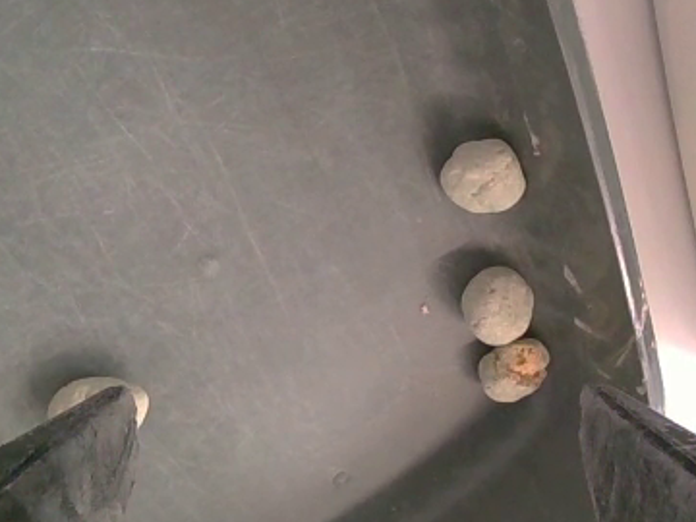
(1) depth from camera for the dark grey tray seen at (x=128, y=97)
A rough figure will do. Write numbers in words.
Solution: Twenty-four centimetres.
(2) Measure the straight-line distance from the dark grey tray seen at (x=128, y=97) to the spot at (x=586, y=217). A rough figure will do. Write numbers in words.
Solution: Sixteen centimetres.
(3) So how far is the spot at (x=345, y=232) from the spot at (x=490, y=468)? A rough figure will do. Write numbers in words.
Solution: Fourteen centimetres.
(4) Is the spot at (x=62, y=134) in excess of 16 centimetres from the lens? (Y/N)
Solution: Y.
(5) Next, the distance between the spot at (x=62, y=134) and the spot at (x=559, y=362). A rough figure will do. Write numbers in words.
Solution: Twenty-two centimetres.
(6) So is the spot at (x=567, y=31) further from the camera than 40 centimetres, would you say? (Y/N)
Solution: N.
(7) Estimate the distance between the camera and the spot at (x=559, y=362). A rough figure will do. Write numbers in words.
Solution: Thirty-three centimetres.
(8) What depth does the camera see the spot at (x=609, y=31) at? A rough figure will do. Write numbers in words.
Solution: Thirty centimetres.
